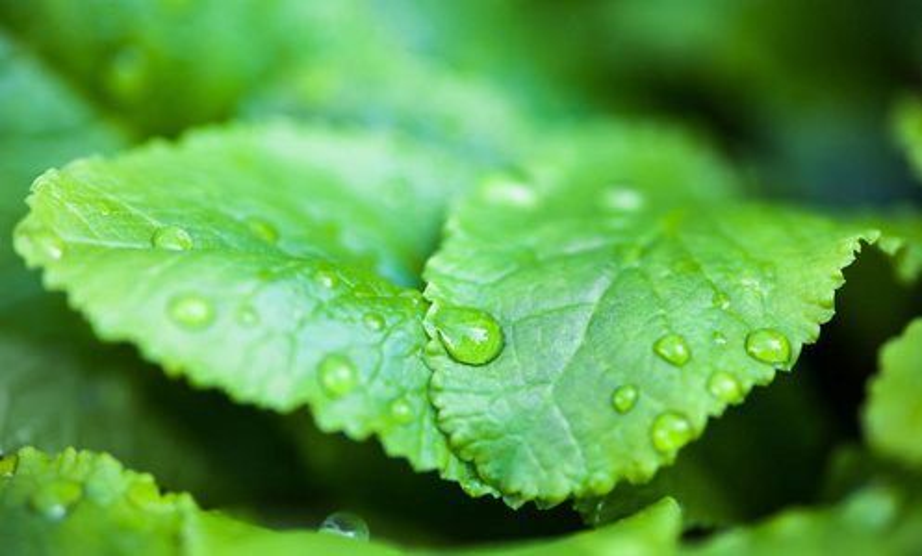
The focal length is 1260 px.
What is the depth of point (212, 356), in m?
0.087
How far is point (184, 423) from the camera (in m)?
0.114
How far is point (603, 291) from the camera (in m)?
0.097
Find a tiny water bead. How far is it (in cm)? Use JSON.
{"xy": [468, 334], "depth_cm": 9.4}
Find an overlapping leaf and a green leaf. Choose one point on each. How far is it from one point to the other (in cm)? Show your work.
Overlapping leaf: pixel (262, 269), depth ≈ 9.2 cm
Green leaf: pixel (622, 310), depth ≈ 9.6 cm
Offset across the image ≈ 2.7 cm
Depth offset = 9.6 - 9.2 = 0.4 cm
Total distance = √(offset across the image² + depth offset²) = √(2.7² + 0.4²) = 2.7 cm
